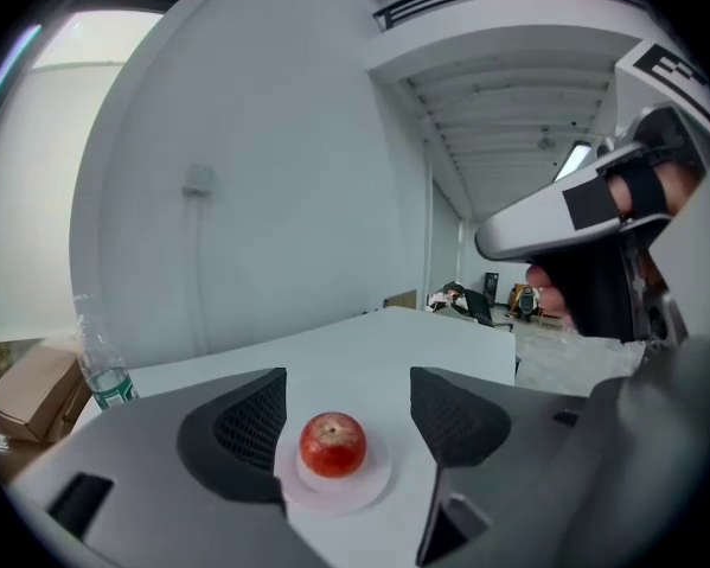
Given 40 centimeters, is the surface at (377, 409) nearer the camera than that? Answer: yes
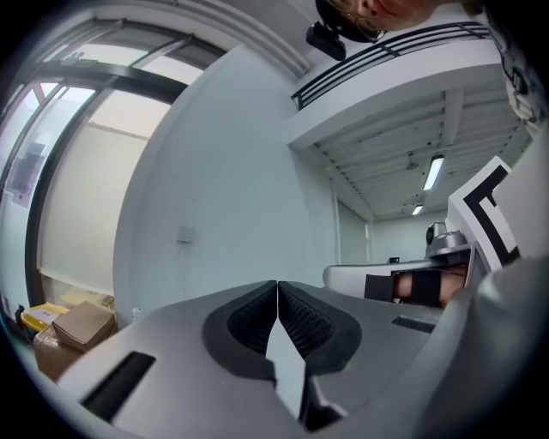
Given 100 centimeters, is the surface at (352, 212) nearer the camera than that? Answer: no
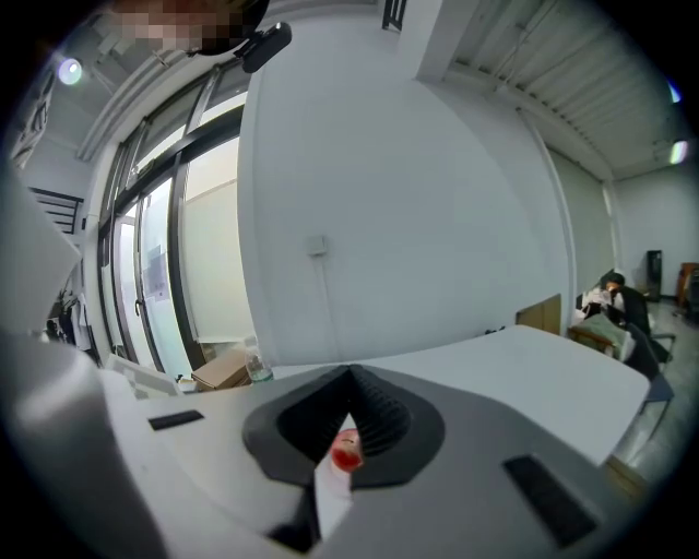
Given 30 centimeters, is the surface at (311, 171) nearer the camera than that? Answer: no
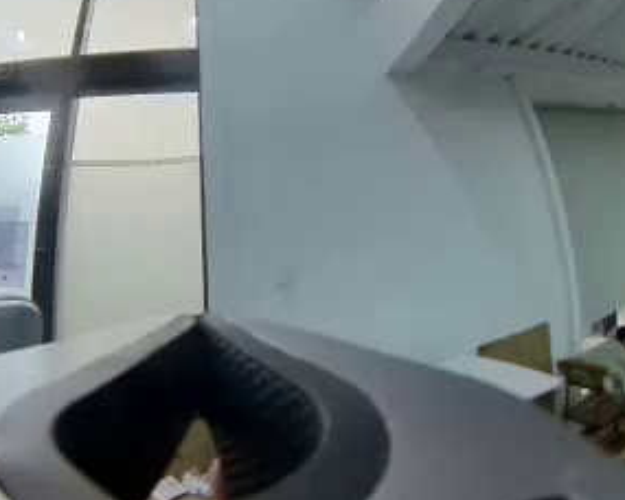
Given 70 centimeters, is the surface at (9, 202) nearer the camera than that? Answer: no
